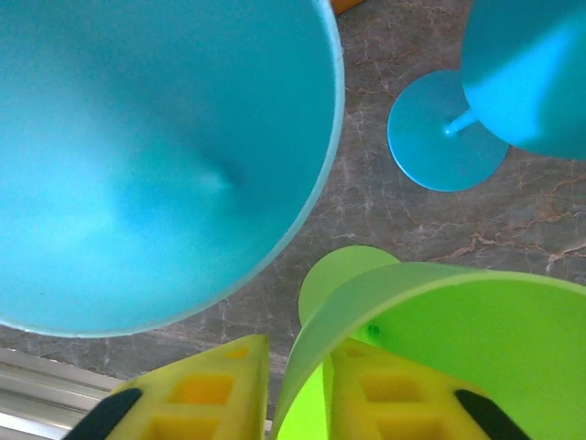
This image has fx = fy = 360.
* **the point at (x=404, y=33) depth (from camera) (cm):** 22.3
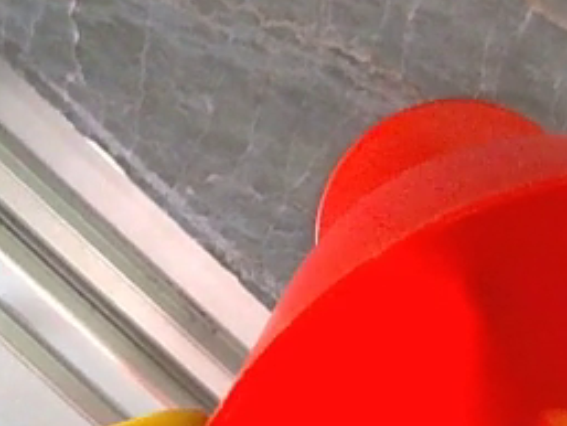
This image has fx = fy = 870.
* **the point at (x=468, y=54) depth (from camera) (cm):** 22.2
